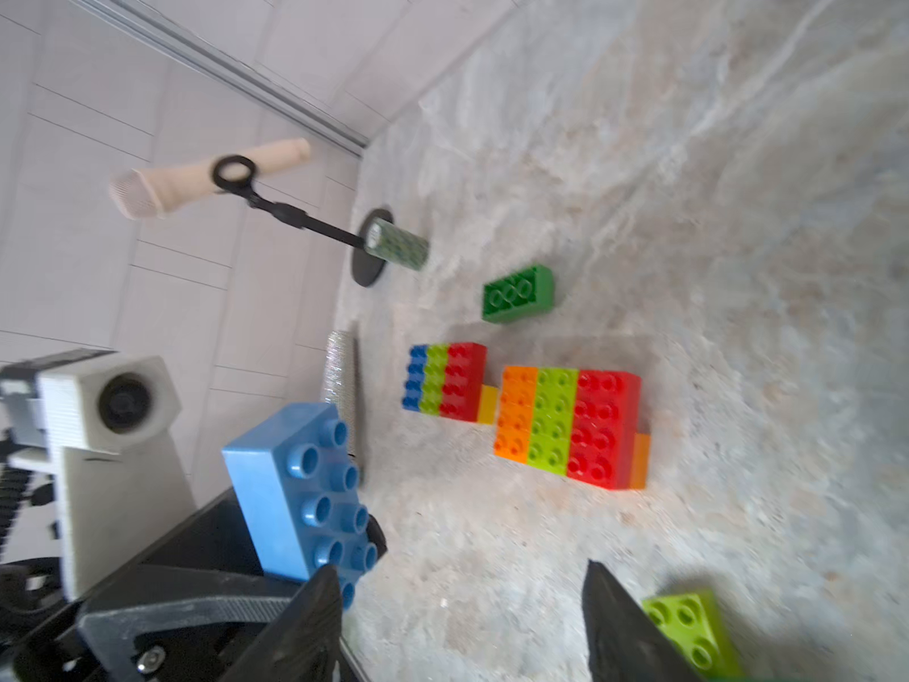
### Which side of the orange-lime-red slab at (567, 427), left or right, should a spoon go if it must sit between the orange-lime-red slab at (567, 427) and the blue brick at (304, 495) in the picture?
left

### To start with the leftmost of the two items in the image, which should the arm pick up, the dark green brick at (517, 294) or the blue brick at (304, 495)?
the blue brick

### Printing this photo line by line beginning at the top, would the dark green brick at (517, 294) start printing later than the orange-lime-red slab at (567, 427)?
no

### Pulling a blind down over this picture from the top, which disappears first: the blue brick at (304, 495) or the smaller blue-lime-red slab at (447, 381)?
the smaller blue-lime-red slab

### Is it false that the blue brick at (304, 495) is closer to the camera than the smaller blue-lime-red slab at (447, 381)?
no

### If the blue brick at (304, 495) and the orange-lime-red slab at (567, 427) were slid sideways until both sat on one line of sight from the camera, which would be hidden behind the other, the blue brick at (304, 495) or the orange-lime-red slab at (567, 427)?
the orange-lime-red slab

